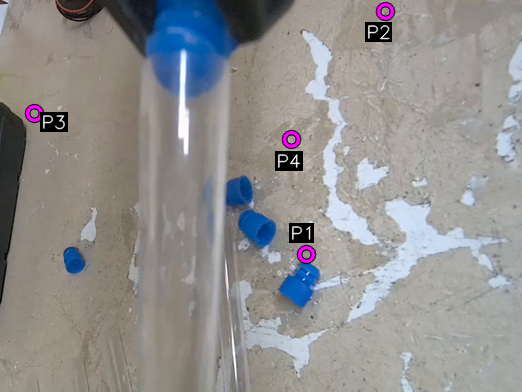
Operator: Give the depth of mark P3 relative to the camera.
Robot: 42.6 cm
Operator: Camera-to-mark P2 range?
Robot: 25.7 cm
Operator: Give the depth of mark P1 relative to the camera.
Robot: 22.6 cm
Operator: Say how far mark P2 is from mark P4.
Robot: 8.3 cm
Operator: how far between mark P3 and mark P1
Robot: 37.9 cm
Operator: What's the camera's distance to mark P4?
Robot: 25.6 cm
